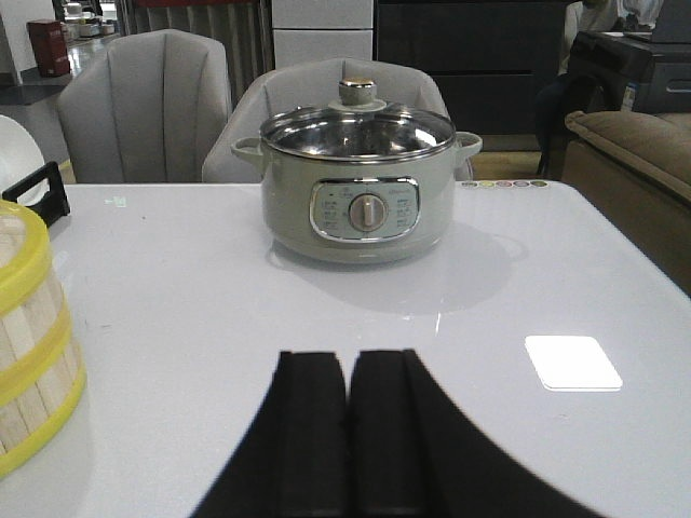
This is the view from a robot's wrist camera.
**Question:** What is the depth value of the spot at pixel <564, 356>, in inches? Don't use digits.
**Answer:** Nineteen inches.

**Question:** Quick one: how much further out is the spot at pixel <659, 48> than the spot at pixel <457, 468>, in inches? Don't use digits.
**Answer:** Sixty-three inches.

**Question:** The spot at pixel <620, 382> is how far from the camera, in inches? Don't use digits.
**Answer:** Eighteen inches.

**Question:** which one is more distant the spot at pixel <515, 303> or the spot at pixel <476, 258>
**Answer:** The spot at pixel <476, 258>.

